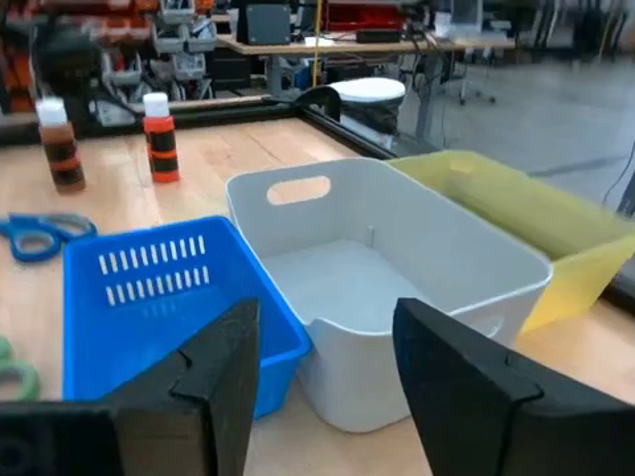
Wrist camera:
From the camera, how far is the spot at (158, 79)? 2.27 m.
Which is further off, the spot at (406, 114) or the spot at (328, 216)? Farther: the spot at (406, 114)
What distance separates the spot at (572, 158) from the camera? The depth is 3.09 m.
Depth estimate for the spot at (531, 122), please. Its depth is about 3.77 m.
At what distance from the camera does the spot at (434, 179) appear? It's roughly 0.44 m from the lens.
